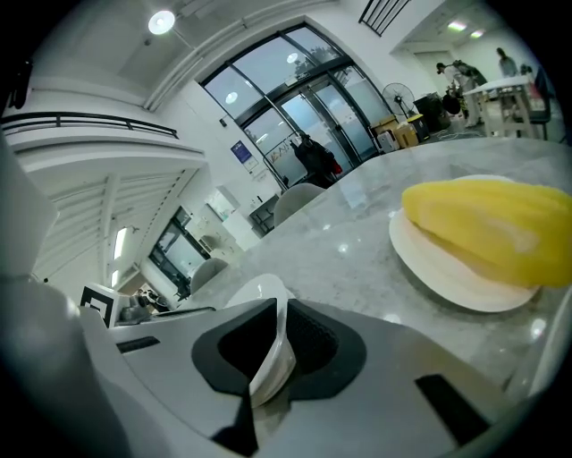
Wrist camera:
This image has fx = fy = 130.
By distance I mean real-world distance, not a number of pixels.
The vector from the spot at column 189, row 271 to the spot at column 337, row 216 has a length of 470 cm.
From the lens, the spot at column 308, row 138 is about 236 cm away.
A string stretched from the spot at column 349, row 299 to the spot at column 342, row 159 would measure 362 cm.
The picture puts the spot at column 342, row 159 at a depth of 288 cm.
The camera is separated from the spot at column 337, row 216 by 25 cm.
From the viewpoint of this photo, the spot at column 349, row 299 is 11 cm away.
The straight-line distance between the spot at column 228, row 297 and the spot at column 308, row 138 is 300 cm.
